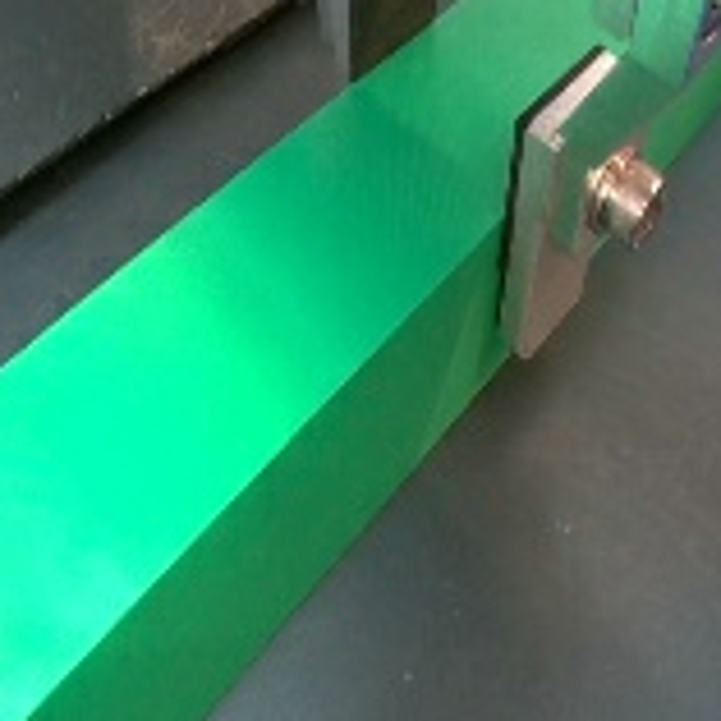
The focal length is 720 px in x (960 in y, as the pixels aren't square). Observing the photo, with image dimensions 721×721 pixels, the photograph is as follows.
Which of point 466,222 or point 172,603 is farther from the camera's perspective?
point 466,222

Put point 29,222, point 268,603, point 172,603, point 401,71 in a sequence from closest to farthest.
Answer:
point 172,603 → point 268,603 → point 401,71 → point 29,222

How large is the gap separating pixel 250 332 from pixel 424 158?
0.147ft

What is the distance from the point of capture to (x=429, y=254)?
129 mm

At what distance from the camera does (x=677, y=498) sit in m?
0.134

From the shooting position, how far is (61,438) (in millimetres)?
113

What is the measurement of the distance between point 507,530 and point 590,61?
0.215ft

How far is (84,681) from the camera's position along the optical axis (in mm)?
100

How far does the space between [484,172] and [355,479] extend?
51mm

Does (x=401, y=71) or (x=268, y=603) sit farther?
(x=401, y=71)

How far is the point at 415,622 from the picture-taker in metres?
0.125

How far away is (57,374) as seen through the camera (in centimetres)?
11.8

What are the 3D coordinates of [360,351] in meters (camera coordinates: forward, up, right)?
(0.119, 0.001, 0.000)

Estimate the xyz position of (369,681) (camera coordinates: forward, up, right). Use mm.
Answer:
(120, -41, 2)

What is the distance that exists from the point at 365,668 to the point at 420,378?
41mm

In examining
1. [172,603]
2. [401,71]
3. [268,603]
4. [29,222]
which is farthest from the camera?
[29,222]

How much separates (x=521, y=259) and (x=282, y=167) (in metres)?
0.047

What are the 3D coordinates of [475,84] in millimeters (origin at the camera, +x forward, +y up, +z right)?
(151, 44, 24)

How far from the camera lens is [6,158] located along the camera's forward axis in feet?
0.551

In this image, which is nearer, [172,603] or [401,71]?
[172,603]

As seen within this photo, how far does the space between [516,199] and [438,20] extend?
5.0 cm

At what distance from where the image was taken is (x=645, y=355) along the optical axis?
150 millimetres

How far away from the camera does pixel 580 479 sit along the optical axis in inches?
5.38
